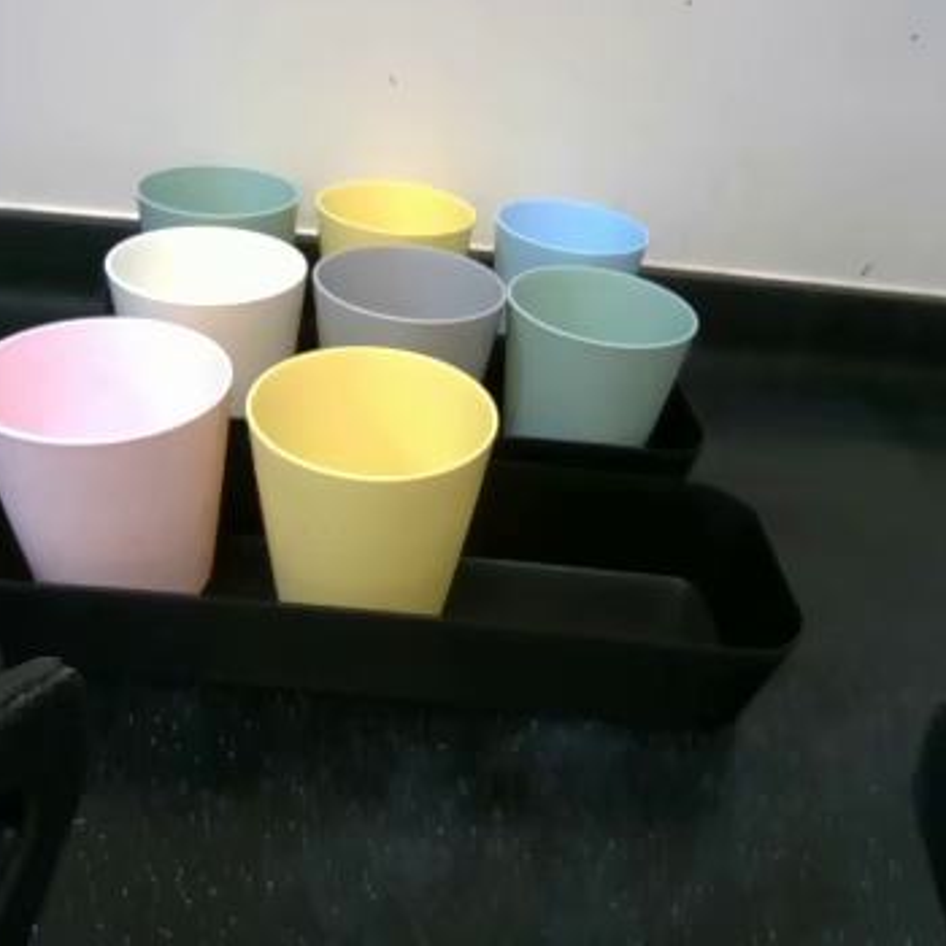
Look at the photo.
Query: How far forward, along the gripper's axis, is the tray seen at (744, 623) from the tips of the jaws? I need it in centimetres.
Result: 18.2cm.
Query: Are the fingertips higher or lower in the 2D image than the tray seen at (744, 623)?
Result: Lower.
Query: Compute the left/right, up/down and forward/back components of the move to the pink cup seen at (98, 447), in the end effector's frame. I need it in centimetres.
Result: Left by 10.3cm / down by 2.4cm / forward by 13.0cm.
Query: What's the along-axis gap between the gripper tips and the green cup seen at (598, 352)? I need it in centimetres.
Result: 23.3cm.
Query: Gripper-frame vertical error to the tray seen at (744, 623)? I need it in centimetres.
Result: Down by 11.1cm.
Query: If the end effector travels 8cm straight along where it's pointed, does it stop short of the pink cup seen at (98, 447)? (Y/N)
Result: Y.
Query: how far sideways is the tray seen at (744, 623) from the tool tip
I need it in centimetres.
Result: Right by 8.8cm.
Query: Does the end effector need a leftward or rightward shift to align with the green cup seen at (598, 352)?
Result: Right.
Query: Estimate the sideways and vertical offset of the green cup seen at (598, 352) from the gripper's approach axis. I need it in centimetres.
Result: Right by 3.6cm / down by 3.2cm.
